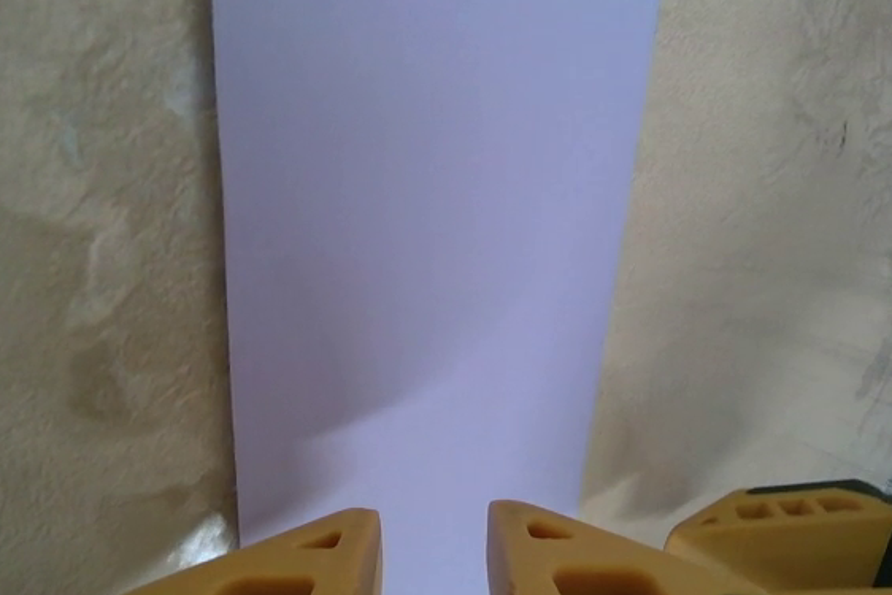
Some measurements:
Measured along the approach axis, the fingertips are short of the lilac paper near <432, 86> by 0.03 meters.
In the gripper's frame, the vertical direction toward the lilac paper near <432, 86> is up.
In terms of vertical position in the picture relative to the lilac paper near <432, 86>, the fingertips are further down.
